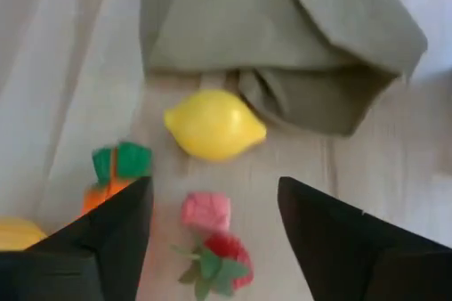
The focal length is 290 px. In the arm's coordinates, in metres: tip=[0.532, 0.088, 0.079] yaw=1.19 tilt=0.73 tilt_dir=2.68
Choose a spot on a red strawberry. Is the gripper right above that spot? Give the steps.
Red strawberry: at (220, 252)
Where the gripper would land: (207, 210)
Error right in the picture ~ 0.006 m
Error up in the picture ~ -0.022 m
Picture right, in the arm's axes = (cos(yaw), sin(yaw)) = (cos(1.19), sin(1.19)) = (0.372, 0.928)
Picture up, in the arm's axes = (-sin(yaw), cos(yaw)) = (-0.928, 0.372)
Move = error right * picture right + error up * picture up = 0.006 * (0.372, 0.928) + (-0.022) * (-0.928, 0.372) = (0.023, -0.003) m
New position = tip + move = (0.532, 0.088) + (0.023, -0.003) = (0.555, 0.085) m
Length of the move = sqrt(0.023**2 + (-0.003)**2) = 0.023 m
Lined up (within 0.02 m)? 0.023 >= 0.02, so no
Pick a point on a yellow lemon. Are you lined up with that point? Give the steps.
Yellow lemon: at (213, 125)
Where the gripper would land: (207, 210)
Error right in the picture ~ 0.001 m
Error up in the picture ~ 0.045 m
Picture right, in the arm's axes = (cos(yaw), sin(yaw)) = (cos(1.19), sin(1.19)) = (0.372, 0.928)
Picture up, in the arm's axes = (-sin(yaw), cos(yaw)) = (-0.928, 0.372)
Move = error right * picture right + error up * picture up = 0.001 * (0.372, 0.928) + 0.045 * (-0.928, 0.372) = (-0.041, 0.018) m
New position = tip + move = (0.532, 0.088) + (-0.041, 0.018) = (0.491, 0.106) m
Length of the move = sqrt((-0.041)**2 + 0.018**2) = 0.045 m
Lined up (within 0.02 m)? 0.045 >= 0.02, so no
